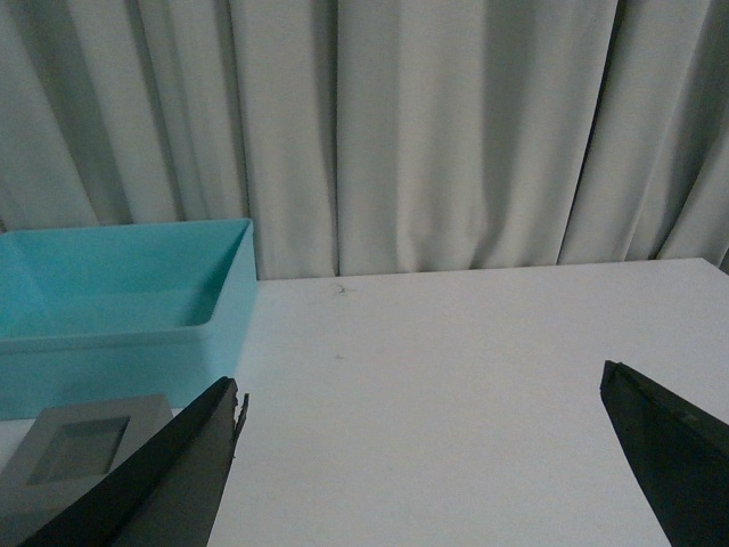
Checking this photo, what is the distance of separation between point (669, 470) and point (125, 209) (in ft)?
2.143

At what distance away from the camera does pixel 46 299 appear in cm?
61.8

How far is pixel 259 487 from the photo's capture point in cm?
37.6

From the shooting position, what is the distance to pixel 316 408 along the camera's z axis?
1.477 ft

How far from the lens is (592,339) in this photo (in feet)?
1.748

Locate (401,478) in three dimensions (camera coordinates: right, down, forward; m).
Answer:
(0.031, 0.168, 0.381)

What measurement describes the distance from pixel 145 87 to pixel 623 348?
2.031 ft

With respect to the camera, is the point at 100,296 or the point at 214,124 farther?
the point at 100,296

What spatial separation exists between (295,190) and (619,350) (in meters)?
0.432

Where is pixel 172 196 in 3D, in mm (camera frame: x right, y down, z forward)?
(-248, -106, 583)

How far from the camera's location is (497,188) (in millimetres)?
615

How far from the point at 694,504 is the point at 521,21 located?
21.57 inches

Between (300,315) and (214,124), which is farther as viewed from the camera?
(300,315)

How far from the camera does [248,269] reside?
56.1 cm

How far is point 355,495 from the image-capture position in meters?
0.368

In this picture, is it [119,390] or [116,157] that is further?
[116,157]

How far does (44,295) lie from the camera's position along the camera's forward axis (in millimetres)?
618
